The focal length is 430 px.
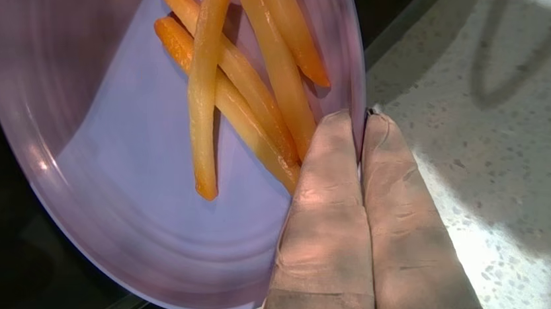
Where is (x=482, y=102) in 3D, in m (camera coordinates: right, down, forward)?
(0.095, -0.024, 0.186)

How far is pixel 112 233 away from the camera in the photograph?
200mm

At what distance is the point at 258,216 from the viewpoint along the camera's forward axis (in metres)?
0.168

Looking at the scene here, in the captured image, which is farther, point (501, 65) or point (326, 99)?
point (501, 65)

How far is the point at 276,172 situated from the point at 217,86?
0.039m

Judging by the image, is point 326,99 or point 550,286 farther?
point 550,286

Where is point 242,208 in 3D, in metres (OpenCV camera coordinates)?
(-0.013, 0.022, 0.174)

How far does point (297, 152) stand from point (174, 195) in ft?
0.251

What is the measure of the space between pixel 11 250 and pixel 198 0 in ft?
0.642

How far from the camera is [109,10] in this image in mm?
201

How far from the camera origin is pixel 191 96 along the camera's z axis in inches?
6.29

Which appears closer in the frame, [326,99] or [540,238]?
[326,99]

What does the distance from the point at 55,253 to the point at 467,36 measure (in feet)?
0.868

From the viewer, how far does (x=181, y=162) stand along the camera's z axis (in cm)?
19.6

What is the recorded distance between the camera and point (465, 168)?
7.79 inches

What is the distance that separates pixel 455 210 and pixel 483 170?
0.025 m

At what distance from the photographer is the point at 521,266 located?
0.640 ft

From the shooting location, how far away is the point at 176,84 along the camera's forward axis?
194 millimetres

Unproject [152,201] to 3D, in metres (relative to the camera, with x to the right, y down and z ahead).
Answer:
(-0.055, 0.021, 0.200)

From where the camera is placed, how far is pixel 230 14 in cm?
15.9
